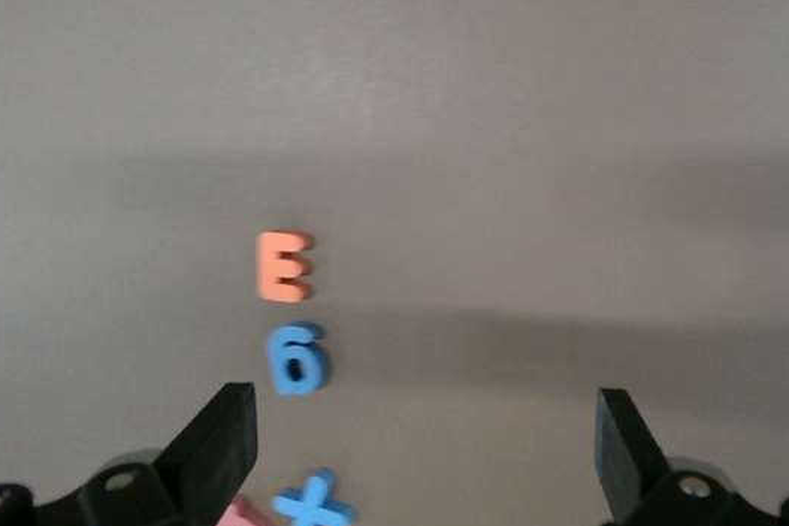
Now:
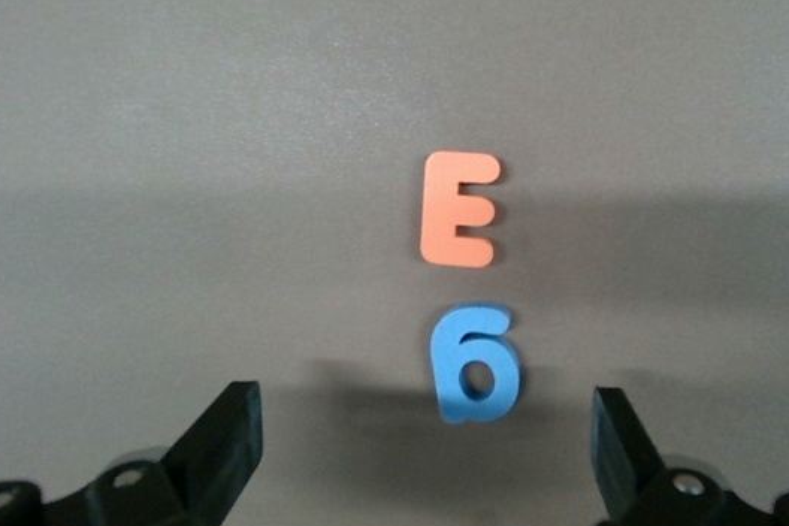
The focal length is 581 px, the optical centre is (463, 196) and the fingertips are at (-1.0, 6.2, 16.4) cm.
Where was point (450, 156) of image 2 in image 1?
[272, 235]
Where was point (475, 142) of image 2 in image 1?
[291, 224]
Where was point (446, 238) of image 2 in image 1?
[271, 284]
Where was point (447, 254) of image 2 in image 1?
[273, 294]
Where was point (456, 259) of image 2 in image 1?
[279, 297]
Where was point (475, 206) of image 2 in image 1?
[291, 265]
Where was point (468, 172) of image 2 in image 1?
[285, 245]
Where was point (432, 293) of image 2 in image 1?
[265, 317]
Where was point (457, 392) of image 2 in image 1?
[284, 377]
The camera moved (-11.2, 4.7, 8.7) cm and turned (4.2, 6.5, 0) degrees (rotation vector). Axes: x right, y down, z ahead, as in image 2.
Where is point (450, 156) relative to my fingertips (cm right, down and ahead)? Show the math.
Same point in image 1: (272, 235)
Lens distortion: small
With the camera's turn undone = (272, 235) rotated by (-4.2, -6.5, 0) degrees = (194, 281)
Shift in x = 194 - 450 = -256 px
Pixels from centre = 194 - 463 = -269 px
Depth = (focal length * move right - pixels from centre * move ahead) / shift = (581 * (-11.2) - (-269) * 8.7) / (-256) = (-6507.2 - (-2340.3)) / (-256) = -4166.9 / (-256) = 16.3 cm
Right of the camera = (x - centre x) * depth / focal length = (450 - 463) * 16.3 / 581 = -0.4 cm
Down from the camera = (y - centre y) * depth / focal length = (156 - 196) * 16.3 / 581 = -1.1 cm
From the fingertips = (right, down, depth) - fingertips = (-0.4, -1.1, 16.3) - (-1.0, 6.2, 16.4) = (0.6, -7.3, -0.1) cm
If I closed now, would that point be between the fingertips? no
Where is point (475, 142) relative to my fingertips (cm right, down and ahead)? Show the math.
Same point in image 1: (291, 224)
Lens distortion: small
With the camera's turn undone = (291, 224) rotated by (-4.2, -6.5, 0) degrees = (215, 269)
Shift in x = 215 - 475 = -260 px
Pixels from centre = 215 - 463 = -248 px
Depth = (focal length * move right - pixels from centre * move ahead) / shift = (581 * (-11.2) - (-248) * 8.7) / (-260) = (-6507.2 - (-2157.6)) / (-260) = -4349.6 / (-260) = 16.7 cm
Right of the camera = (x - centre x) * depth / focal length = (475 - 463) * 16.7 / 581 = 0.3 cm
Down from the camera = (y - centre y) * depth / focal length = (142 - 196) * 16.7 / 581 = -1.6 cm
From the fingertips = (right, down, depth) - fingertips = (0.3, -1.6, 16.7) - (-1.0, 6.2, 16.4) = (1.3, -7.8, 0.3) cm
If I closed now, would that point be between the fingertips? no
